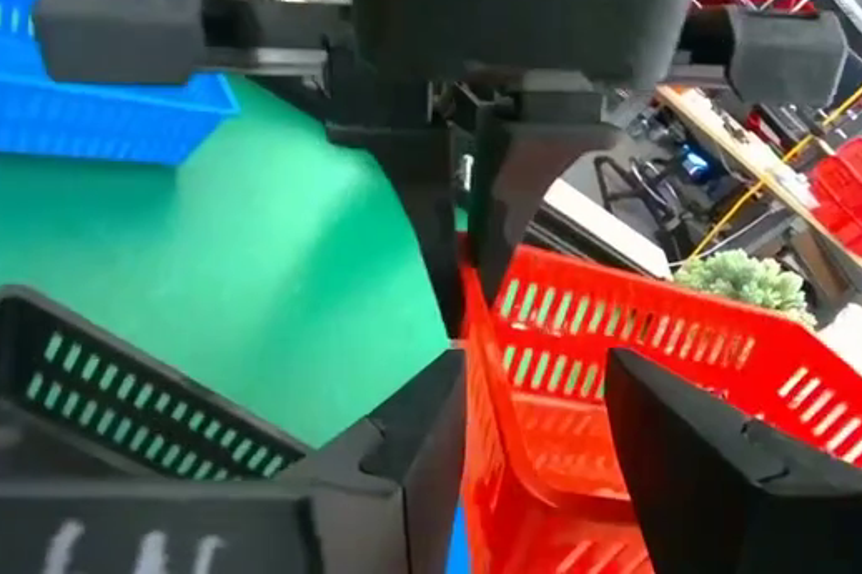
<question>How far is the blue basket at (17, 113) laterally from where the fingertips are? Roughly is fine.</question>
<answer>left 0.22 metres</answer>
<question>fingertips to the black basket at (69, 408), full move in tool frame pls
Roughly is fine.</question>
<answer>left 0.17 metres / down 0.06 metres / forward 0.08 metres</answer>
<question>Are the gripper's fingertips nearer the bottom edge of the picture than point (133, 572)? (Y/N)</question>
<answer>N</answer>
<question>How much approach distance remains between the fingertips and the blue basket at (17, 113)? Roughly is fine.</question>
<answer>0.15 metres</answer>
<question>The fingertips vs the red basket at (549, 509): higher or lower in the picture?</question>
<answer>higher</answer>
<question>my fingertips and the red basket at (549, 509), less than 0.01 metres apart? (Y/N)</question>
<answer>N</answer>
